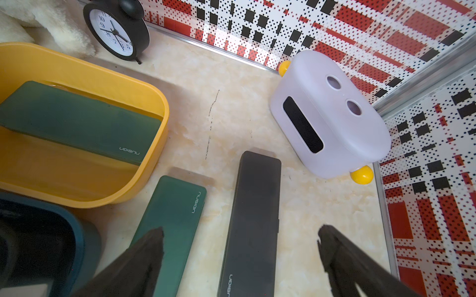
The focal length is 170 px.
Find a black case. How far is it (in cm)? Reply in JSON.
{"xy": [248, 267], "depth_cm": 21.8}
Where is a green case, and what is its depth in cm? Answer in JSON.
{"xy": [43, 111], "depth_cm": 23.2}
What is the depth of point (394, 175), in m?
0.393
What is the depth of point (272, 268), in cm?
22.4
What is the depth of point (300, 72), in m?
0.265
